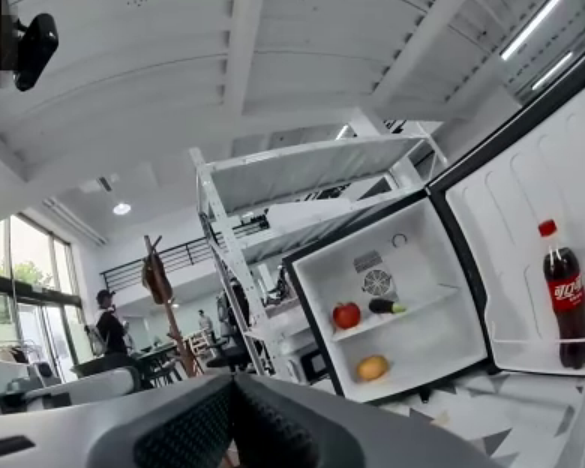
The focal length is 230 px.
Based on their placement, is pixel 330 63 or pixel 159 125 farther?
pixel 330 63

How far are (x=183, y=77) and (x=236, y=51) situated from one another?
1.423ft

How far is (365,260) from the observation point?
2.469 ft

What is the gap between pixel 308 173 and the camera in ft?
5.293

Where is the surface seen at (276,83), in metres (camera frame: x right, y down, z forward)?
(-0.088, -1.400, 1.958)

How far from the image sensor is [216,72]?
5.108ft

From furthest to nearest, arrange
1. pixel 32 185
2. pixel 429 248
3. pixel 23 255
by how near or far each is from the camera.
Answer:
pixel 23 255 > pixel 32 185 > pixel 429 248

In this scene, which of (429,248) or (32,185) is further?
(32,185)

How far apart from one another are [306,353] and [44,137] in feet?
7.743

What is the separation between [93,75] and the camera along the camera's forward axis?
98.1 cm

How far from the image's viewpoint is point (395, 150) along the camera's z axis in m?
1.877

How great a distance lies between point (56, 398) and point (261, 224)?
277.55 inches

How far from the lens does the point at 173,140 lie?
165.7 cm

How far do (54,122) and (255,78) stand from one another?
165.6cm

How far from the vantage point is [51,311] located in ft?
9.404

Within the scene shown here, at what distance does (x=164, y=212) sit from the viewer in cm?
586.4

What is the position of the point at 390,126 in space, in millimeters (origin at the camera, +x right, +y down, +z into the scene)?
(2064, -2189, 4548)

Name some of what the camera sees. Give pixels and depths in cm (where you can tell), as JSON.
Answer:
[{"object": "bottle", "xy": [564, 296]}, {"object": "red fruit", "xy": [347, 317], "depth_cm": 62.3}]
